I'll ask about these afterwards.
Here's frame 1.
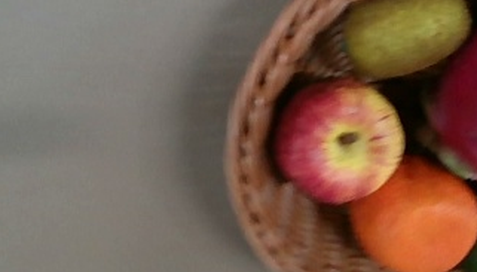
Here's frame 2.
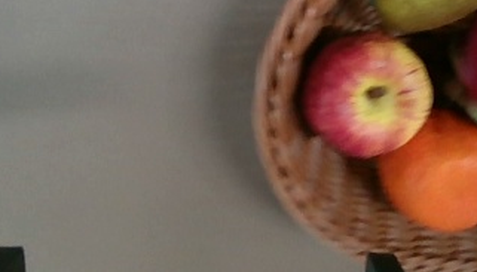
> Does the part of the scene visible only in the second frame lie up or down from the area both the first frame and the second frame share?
Down
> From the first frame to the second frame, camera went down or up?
Down
